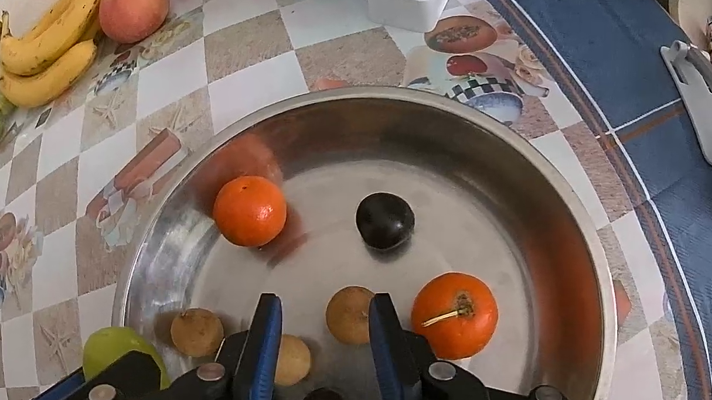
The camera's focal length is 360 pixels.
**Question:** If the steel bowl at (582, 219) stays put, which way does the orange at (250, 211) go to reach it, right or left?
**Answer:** right

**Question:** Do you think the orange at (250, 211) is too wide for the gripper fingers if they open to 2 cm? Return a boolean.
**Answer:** true

